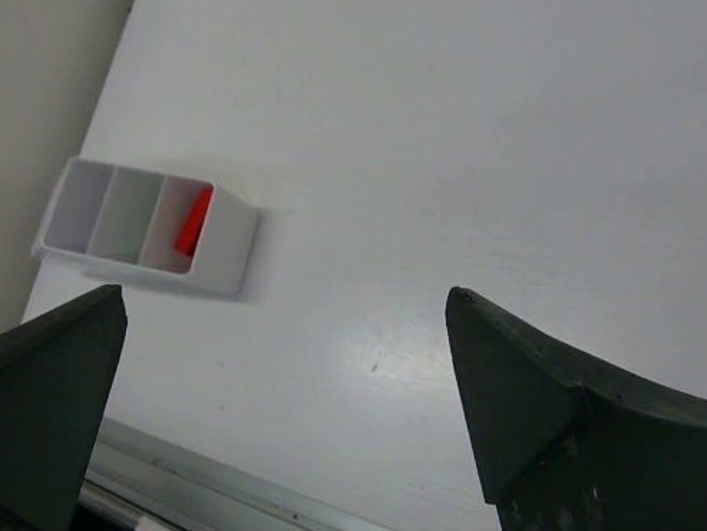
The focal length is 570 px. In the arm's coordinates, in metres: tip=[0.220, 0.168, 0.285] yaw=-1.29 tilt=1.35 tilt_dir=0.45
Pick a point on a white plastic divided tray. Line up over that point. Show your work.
White plastic divided tray: pixel (115, 218)
Spot straight below the gripper: (566, 407)
Error right in the image ≈ -0.352 m
Error up in the image ≈ 0.188 m
Image right, in the arm's axes = (cos(yaw), sin(yaw)) = (cos(-1.29), sin(-1.29)) = (0.277, -0.961)
Image up, in the arm's axes = (-sin(yaw), cos(yaw)) = (0.961, 0.277)
Move = error right · image right + error up · image up = -0.352 · (0.277, -0.961) + 0.188 · (0.961, 0.277) = (0.083, 0.390) m
New position = tip + move = (0.220, 0.168) + (0.083, 0.390) = (0.303, 0.558) m
Distance to move = √(0.083² + 0.390²) = 0.399 m
Lined up already (within 0.02 m)? 0.399 ≥ 0.02, so no
